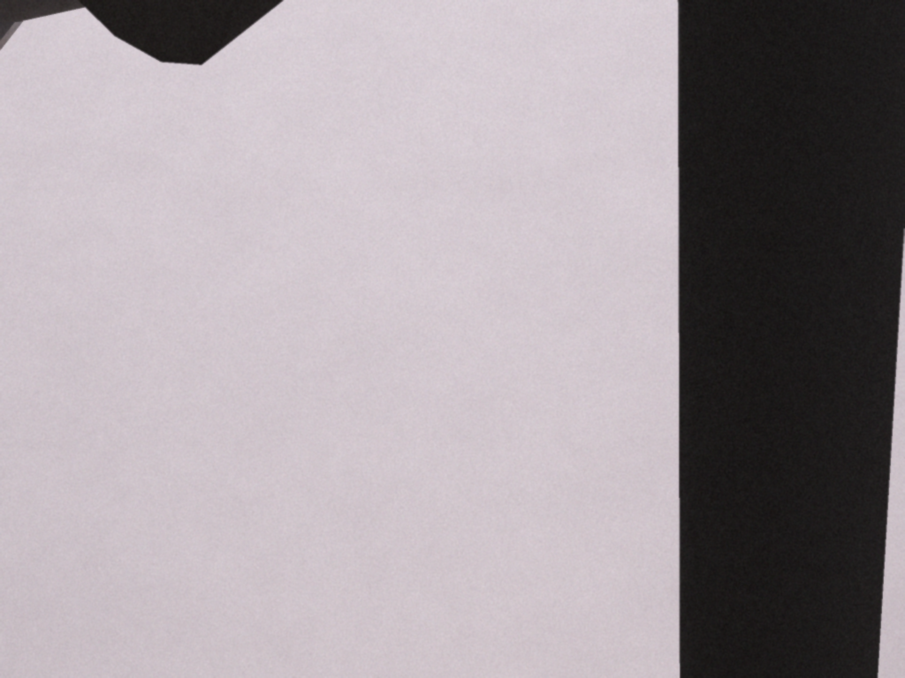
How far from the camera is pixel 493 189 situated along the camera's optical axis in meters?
2.538

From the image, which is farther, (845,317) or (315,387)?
(315,387)

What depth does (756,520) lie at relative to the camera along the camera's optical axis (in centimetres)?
99.1

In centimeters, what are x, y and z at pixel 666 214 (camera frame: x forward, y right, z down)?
(251.3, 14.9, -8.7)

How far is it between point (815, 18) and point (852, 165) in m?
0.052

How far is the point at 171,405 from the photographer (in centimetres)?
240.5

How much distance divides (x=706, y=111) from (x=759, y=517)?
5.61 inches

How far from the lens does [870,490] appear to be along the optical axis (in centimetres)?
99.4

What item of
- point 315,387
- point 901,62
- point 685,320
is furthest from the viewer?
point 315,387

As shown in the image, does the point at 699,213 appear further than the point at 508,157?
No

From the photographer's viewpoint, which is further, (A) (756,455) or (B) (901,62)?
(A) (756,455)

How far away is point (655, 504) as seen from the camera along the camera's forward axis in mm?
2326

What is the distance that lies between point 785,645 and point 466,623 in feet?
4.079

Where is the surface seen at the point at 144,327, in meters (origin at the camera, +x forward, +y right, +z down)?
(2.456, -0.210, -0.008)

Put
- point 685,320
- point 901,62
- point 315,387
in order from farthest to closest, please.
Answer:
point 315,387 > point 685,320 > point 901,62

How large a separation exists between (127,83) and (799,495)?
1.699m

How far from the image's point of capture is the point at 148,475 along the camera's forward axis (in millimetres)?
2362

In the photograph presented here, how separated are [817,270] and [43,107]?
1748 mm

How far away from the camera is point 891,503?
7.608 feet

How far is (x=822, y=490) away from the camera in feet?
3.215

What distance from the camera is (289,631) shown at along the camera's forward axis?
226.5 cm

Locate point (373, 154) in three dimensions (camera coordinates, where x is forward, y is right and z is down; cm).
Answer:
(256.8, -5.6, -13.2)
